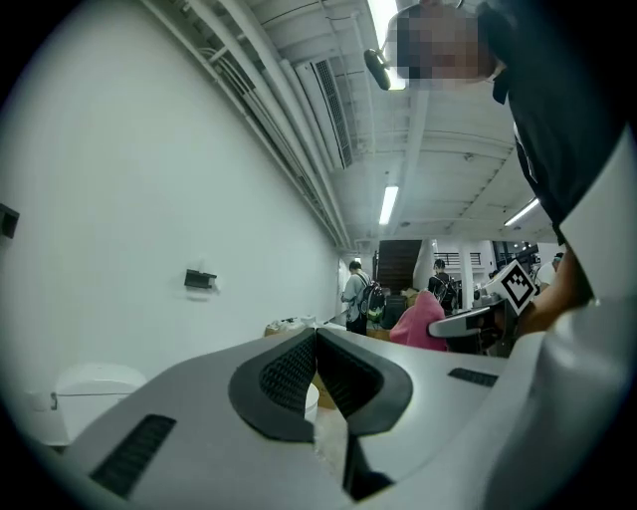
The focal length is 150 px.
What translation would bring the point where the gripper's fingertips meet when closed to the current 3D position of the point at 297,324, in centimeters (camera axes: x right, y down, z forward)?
(-24.4, 75.5, 156.5)

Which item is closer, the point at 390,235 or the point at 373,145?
the point at 373,145

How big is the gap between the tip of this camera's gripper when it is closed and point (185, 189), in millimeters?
1068

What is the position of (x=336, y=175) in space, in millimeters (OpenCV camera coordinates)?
(309, -1255, 2183)

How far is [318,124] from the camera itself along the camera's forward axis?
1216 millimetres

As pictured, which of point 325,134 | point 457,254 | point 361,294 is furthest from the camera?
point 457,254

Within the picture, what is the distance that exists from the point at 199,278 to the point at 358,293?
1717mm

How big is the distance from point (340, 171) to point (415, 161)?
1.056 metres

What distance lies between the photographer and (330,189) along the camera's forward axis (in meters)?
2.041

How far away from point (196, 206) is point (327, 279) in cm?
321.6

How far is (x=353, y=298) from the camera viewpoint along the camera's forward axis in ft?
6.232

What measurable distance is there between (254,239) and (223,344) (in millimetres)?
894

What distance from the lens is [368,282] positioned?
194.1cm

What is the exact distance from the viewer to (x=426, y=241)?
12.063 ft

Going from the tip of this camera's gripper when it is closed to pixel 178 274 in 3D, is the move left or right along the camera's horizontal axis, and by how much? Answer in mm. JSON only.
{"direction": "left", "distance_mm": 787}

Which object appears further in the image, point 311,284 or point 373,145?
point 311,284

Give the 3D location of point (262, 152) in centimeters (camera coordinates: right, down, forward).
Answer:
(-56.4, -106.0, 132.1)

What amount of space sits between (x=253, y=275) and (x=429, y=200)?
315.5 centimetres

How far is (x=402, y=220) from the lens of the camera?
10.276 feet

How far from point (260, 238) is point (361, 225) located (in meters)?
2.807

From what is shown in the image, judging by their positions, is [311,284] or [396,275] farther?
[396,275]

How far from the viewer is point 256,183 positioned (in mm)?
1283

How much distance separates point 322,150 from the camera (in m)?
1.468

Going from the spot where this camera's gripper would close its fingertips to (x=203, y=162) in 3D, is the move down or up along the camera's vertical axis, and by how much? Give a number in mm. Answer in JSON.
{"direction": "up", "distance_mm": 671}

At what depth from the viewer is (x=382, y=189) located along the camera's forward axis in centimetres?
233.4

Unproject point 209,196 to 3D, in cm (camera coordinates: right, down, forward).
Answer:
(-72.4, -39.8, 84.7)

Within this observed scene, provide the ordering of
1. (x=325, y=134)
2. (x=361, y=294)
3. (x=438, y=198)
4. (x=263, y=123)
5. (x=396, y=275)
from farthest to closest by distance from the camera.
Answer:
(x=396, y=275)
(x=438, y=198)
(x=361, y=294)
(x=325, y=134)
(x=263, y=123)
